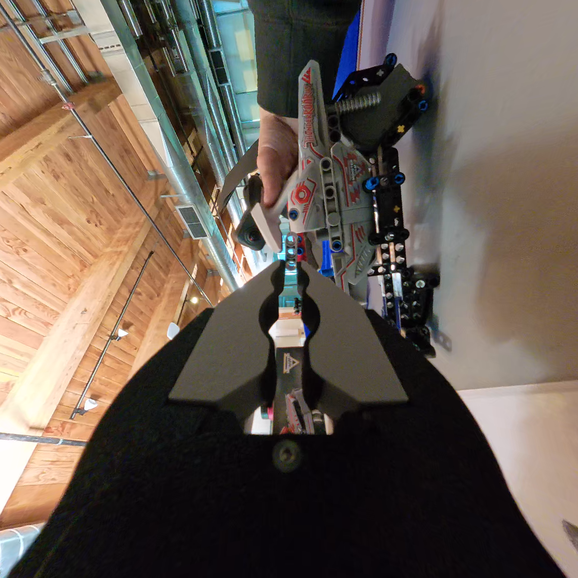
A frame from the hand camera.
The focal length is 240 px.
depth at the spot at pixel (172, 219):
4.61 meters.
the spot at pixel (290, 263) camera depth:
0.14 meters.
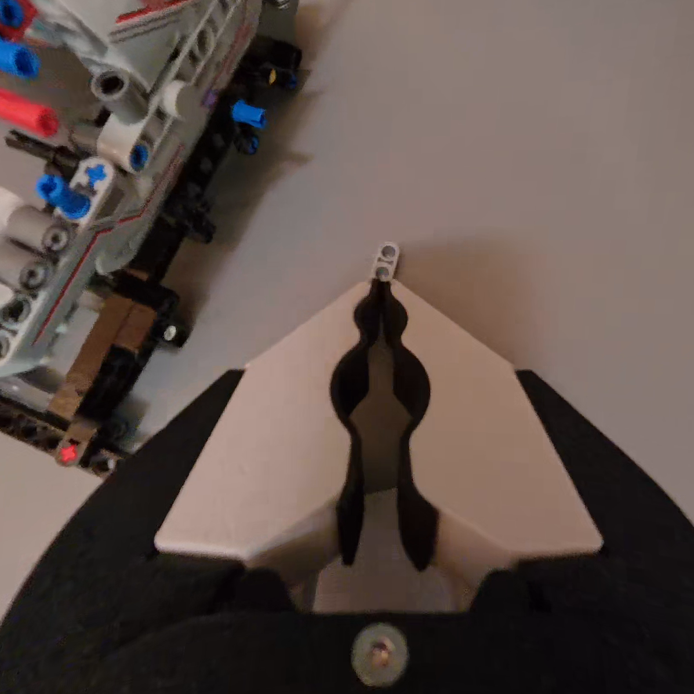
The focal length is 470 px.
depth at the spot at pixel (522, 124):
0.17 meters.
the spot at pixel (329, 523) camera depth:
0.07 meters.
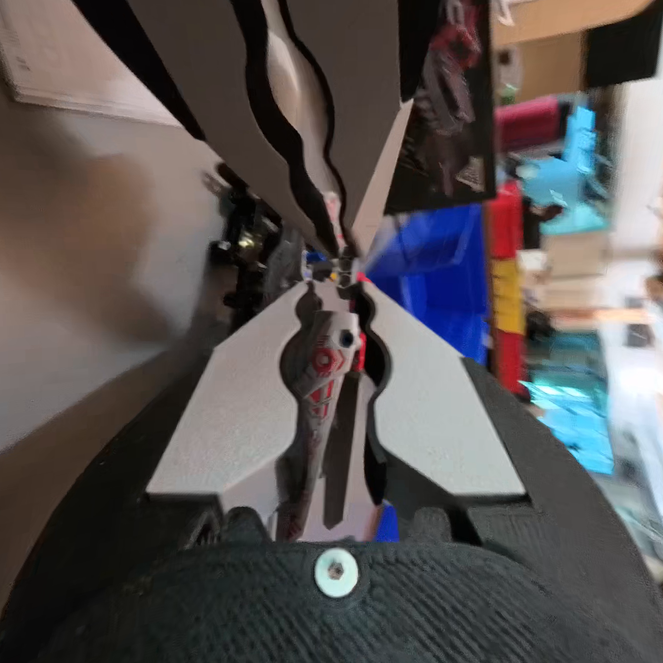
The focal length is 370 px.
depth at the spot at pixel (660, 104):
4.69 meters.
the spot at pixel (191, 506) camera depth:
0.06 meters.
